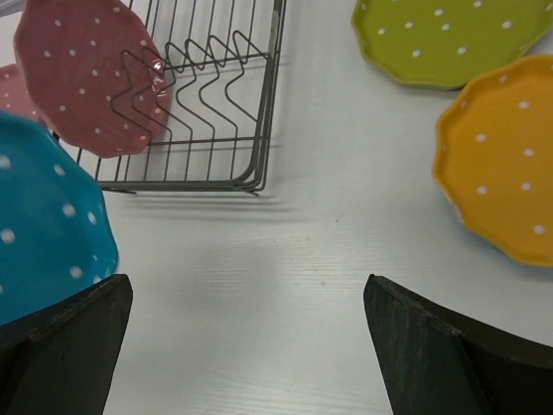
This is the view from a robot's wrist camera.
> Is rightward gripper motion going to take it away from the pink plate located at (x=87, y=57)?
Yep
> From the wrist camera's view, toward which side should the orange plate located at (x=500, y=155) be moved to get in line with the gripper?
Left
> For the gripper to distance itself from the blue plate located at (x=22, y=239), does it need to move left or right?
Right
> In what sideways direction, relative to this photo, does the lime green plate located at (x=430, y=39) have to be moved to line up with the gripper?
Left
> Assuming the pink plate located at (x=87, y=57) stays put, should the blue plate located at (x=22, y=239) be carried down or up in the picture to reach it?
Up
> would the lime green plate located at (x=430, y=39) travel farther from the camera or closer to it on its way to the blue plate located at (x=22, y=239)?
Closer
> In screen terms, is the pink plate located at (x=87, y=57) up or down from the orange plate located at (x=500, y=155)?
Up
